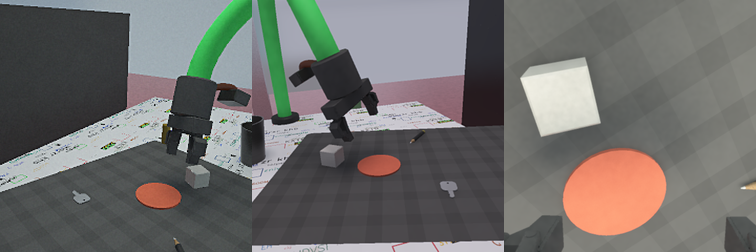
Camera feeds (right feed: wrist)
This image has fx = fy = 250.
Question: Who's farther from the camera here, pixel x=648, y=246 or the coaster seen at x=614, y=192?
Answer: The farther one is pixel x=648, y=246.

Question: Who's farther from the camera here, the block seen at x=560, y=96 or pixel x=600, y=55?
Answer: The farther one is pixel x=600, y=55.

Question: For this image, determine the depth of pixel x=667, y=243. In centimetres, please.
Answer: That's 25.7 cm.

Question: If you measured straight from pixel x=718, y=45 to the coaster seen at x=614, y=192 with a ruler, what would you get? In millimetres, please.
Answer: About 143 mm apart.

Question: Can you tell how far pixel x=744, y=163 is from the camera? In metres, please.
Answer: About 0.236 m from the camera.

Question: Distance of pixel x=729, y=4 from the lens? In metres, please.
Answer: It's 0.173 m away.

